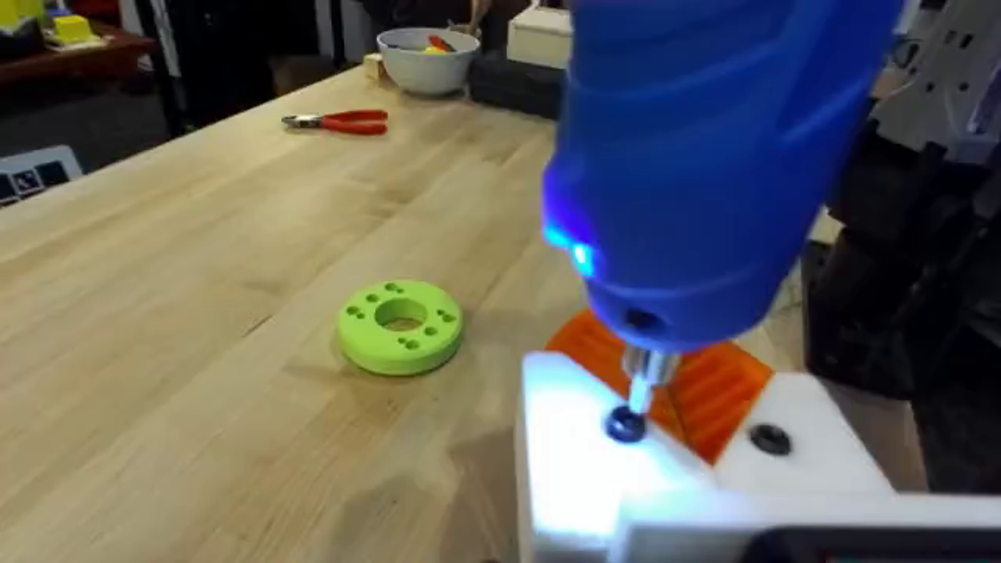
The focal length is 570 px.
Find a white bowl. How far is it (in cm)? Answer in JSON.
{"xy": [426, 63], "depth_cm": 79.9}
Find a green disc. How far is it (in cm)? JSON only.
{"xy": [399, 326], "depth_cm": 42.6}
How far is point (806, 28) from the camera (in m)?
0.085
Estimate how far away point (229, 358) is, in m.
0.391
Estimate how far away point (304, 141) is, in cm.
69.6
